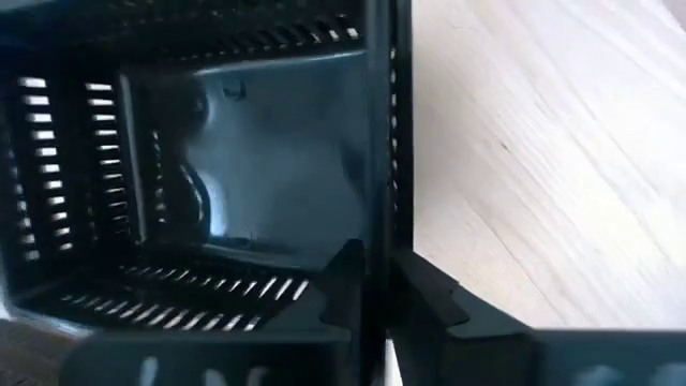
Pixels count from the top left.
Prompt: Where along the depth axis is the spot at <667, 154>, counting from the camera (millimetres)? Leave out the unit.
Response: 122

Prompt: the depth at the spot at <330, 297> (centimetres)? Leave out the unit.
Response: 6.6

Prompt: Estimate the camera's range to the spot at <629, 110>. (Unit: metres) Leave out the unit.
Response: 0.121

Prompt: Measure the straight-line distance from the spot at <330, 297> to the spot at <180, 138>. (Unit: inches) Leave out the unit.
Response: 5.5

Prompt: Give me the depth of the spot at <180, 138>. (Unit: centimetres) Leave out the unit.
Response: 17.2

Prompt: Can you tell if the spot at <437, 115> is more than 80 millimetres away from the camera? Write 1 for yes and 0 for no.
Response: 1

